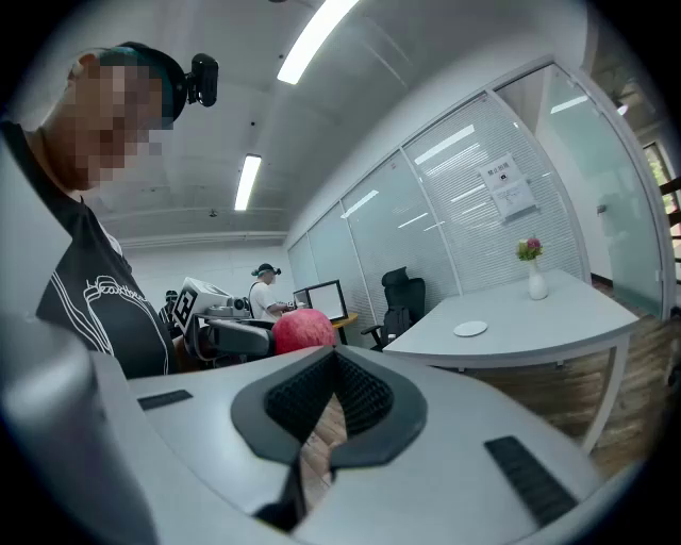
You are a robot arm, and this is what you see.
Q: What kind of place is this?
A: An office or lab-like room
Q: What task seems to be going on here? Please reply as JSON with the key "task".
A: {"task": "using a hand-held or robotic gripper to handle a round red object"}
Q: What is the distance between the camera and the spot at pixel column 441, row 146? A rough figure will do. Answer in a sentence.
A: I'd estimate 1192 millimeters.
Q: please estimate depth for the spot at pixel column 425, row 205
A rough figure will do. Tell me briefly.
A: Roughly 1449 millimeters from the viewpoint.
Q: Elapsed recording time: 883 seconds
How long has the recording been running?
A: The recording has been running for 883 seconds.
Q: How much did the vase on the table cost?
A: I can't tell the vase's price from a photo.
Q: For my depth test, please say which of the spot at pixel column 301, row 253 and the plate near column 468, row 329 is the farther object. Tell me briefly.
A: Farther: the spot at pixel column 301, row 253
